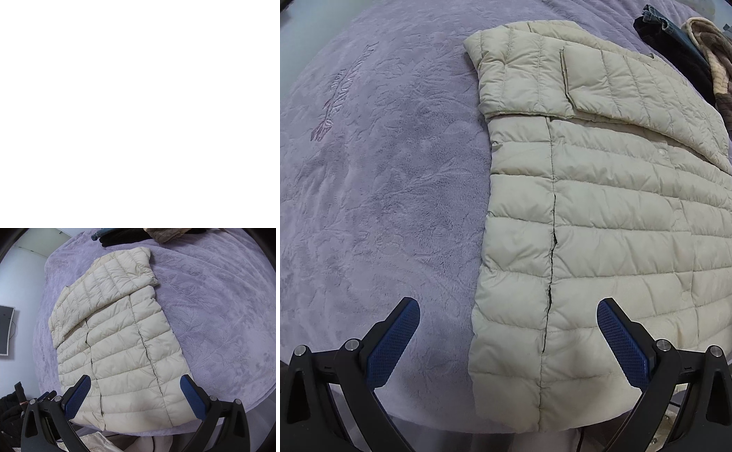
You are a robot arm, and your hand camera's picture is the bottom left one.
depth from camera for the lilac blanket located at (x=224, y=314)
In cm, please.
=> I'd say 13.4 centimeters.
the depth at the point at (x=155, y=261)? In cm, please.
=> About 20.7 centimeters from the camera.
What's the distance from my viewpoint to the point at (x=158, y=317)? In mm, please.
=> Somewhere near 173 millimeters.
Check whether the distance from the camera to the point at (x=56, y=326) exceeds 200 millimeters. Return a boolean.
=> true
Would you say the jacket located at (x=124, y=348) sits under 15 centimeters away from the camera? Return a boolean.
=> false
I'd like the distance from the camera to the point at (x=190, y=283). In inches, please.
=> Its depth is about 6.5 inches.
